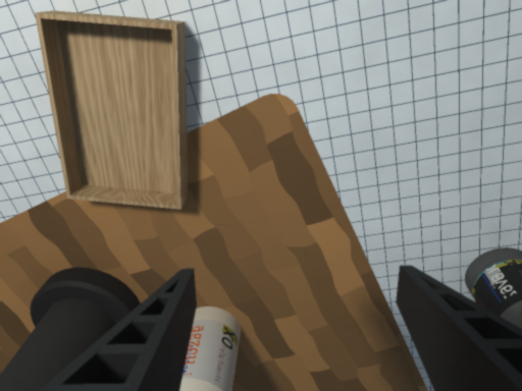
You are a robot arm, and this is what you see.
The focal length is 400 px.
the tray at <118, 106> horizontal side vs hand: left
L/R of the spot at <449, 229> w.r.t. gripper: right
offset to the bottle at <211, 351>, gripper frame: left: 4.8 cm, down: 14.1 cm, forward: 14.0 cm
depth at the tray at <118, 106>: 26.3 cm
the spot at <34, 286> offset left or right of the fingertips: left: 20.5 cm
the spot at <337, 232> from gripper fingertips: 18.1 cm
